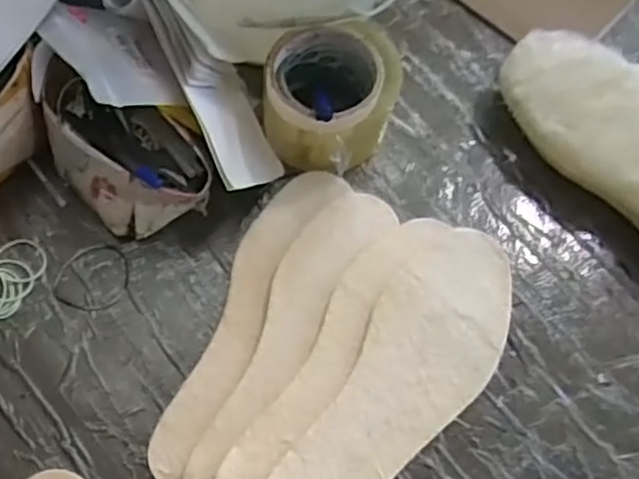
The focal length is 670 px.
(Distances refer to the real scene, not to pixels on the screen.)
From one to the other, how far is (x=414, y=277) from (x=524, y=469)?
0.15m

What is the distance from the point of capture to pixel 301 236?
21.15 inches

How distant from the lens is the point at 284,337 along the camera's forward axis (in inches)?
19.74

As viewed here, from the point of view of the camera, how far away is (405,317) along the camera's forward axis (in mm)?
513

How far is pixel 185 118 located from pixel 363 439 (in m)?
0.27

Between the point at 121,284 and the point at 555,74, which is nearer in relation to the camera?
the point at 121,284

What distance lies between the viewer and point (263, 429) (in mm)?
467

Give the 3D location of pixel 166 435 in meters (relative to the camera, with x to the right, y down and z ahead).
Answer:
(-0.110, 0.142, 0.462)

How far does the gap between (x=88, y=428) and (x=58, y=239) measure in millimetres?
163

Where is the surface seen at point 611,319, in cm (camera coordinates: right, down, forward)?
(21.1, 6.4, 54.9)

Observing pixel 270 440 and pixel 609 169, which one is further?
pixel 609 169

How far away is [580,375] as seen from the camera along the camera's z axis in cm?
52.3

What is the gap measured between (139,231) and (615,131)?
1.189 feet

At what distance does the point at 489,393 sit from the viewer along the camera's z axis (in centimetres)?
51.1

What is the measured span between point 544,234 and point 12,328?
1.387 feet

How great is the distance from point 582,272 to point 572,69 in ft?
0.51

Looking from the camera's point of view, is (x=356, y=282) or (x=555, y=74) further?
(x=555, y=74)

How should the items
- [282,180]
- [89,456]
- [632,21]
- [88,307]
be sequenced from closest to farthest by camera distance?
1. [89,456]
2. [88,307]
3. [282,180]
4. [632,21]

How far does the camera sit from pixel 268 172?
0.56 m

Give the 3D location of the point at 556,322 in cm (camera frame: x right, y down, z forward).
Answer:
(17.1, 6.5, 54.2)

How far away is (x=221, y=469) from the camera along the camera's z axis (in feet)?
1.48

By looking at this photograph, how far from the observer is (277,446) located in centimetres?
46.3

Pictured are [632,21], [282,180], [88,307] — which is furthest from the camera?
[632,21]
